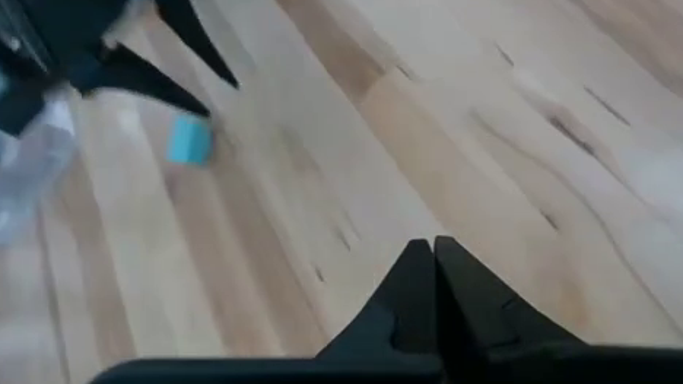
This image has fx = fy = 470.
Q: Between the point at x=317, y=38 and the table near x=435, y=184, what's closest to the camera? Answer in a sentence.
A: Of the table near x=435, y=184 and the point at x=317, y=38, the one nearer the lens is the table near x=435, y=184.
Q: Between the point at x=348, y=210 and the point at x=483, y=300, what's closest to the camera? Answer in a sentence.
A: Of the point at x=483, y=300 and the point at x=348, y=210, the one nearer the lens is the point at x=483, y=300.
Q: Between the point at x=469, y=279 and the point at x=111, y=171, what's closest to the camera? Answer in a sentence.
A: Of the point at x=111, y=171 and the point at x=469, y=279, the one nearer the lens is the point at x=469, y=279.
Q: Between the point at x=657, y=320 and the point at x=434, y=146, what's closest to the camera? Answer in a sentence.
A: Of the point at x=434, y=146 and the point at x=657, y=320, the one nearer the lens is the point at x=657, y=320.
Q: What is the distance between the point at x=111, y=171 and the table near x=435, y=184, measured point to point? A rough figure will do. Answer in a sentence.
A: The point at x=111, y=171 and the table near x=435, y=184 sit about 35 cm from each other.
Q: Any idea how far the point at x=483, y=300 is from the point at x=434, y=146? A rough figure will do. Answer in a sentence.
A: As the crow flies, the point at x=483, y=300 to the point at x=434, y=146 is 20 cm.
Q: Length of the straight line joining the point at x=657, y=320 and the point at x=348, y=210? A rough figure will do. Answer in a sentence.
A: The real-world distance between the point at x=657, y=320 and the point at x=348, y=210 is approximately 17 cm.
